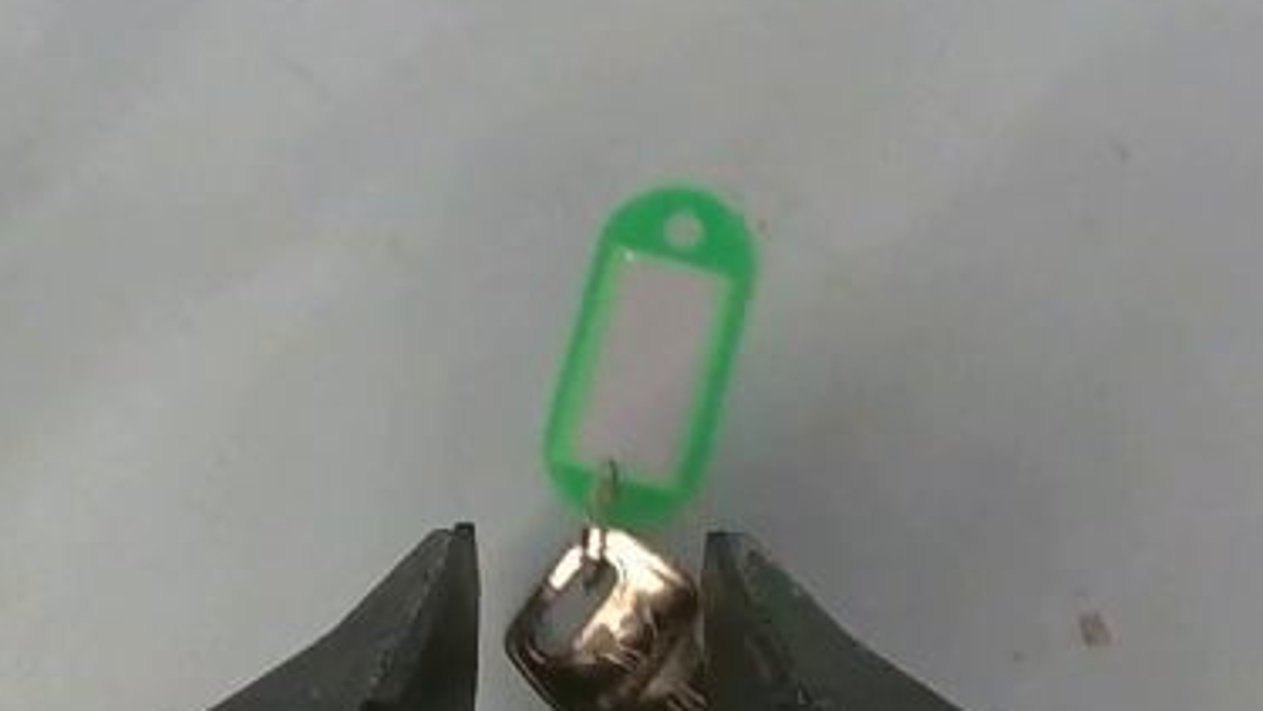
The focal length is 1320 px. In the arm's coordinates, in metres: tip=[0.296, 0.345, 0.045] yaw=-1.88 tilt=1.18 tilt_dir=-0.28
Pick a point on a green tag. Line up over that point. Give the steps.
Green tag: at (638, 399)
Where the gripper would land: (599, 591)
Gap right in the picture ~ 0.004 m
Gap up in the picture ~ 0.029 m
Picture right, in the arm's axes = (cos(yaw), sin(yaw)) = (cos(-1.88), sin(-1.88)) = (-0.304, -0.953)
Picture up, in the arm's axes = (-sin(yaw), cos(yaw)) = (0.953, -0.304)
Move = gap right * picture right + gap up * picture up = 0.004 * (-0.304, -0.953) + 0.029 * (0.953, -0.304) = (0.026, -0.013) m
Goal = tip + move = (0.296, 0.345) + (0.026, -0.013) = (0.322, 0.332) m
Length of the move = sqrt(0.026**2 + (-0.013)**2) = 0.029 m
Lined up before moving (within 0.02 m)? 0.029 >= 0.02, so no
